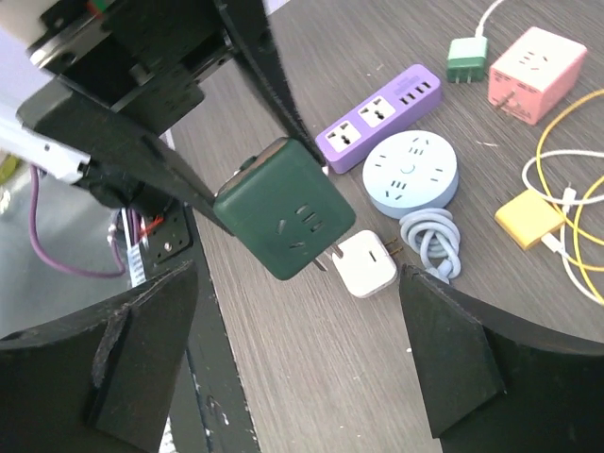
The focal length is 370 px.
Prompt: Which vertical edge of the frame is not the closest one to the yellow plug, right or left?
A: right B: left
Response: B

Prompt: If you number the objects in this photo along a horizontal line so that the purple power strip gets a smaller number than the yellow plug, do you start counting from the left or right?
A: left B: right
Response: A

Prompt: Would a gripper moving from the purple power strip to the pink cube seen at column 538, row 70 need to go rightward in the frame?
A: no B: yes
Response: B

Prompt: If the arm reached for the image centre instead of the pink cube seen at column 538, row 70, which way would it need to shift to reach the pink cube seen at column 538, row 70, right or left?
A: left B: right
Response: B

